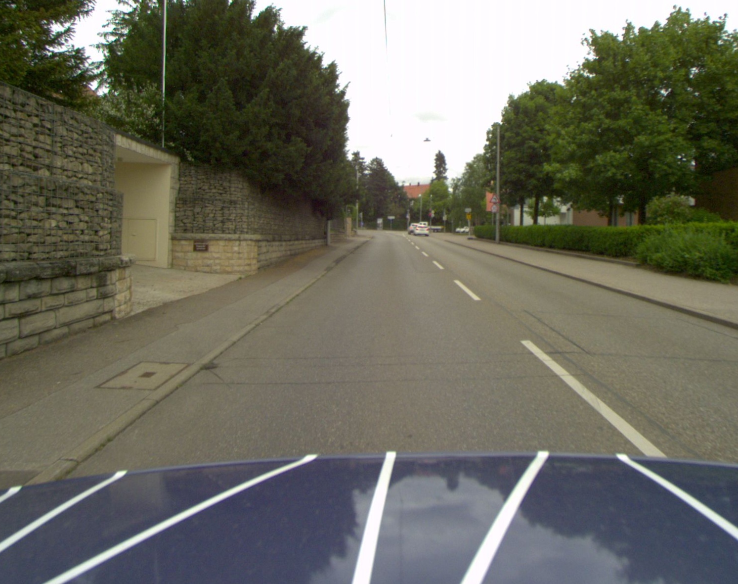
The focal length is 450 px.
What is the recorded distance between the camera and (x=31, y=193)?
5.40 m

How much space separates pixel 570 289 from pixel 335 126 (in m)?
11.3

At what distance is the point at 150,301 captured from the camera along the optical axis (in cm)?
908

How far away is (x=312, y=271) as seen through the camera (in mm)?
15523

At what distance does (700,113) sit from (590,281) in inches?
478

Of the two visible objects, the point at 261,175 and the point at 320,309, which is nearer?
the point at 320,309

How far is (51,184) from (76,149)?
27.2 inches

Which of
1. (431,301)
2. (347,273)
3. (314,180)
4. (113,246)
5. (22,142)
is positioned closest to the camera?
(22,142)

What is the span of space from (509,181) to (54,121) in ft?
102

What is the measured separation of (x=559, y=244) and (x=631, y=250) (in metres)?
6.95

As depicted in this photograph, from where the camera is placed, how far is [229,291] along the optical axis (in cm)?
1095

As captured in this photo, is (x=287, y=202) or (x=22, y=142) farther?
(x=287, y=202)

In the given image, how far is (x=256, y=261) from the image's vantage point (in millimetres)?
13835

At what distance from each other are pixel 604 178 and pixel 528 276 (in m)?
9.58

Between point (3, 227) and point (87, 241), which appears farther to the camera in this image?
point (87, 241)

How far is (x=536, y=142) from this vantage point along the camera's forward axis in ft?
100

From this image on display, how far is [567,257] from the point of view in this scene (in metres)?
18.0

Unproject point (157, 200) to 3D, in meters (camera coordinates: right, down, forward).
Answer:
(-5.64, -2.50, 12.15)

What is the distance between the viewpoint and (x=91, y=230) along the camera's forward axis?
6.48 m

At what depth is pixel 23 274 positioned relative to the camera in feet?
17.7

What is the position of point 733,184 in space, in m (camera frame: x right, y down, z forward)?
(16.91, -4.94, 19.50)

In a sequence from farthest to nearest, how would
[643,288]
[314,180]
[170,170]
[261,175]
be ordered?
1. [314,180]
2. [261,175]
3. [170,170]
4. [643,288]

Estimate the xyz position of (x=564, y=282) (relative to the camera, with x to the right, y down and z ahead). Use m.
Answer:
(5.29, -0.27, 11.94)
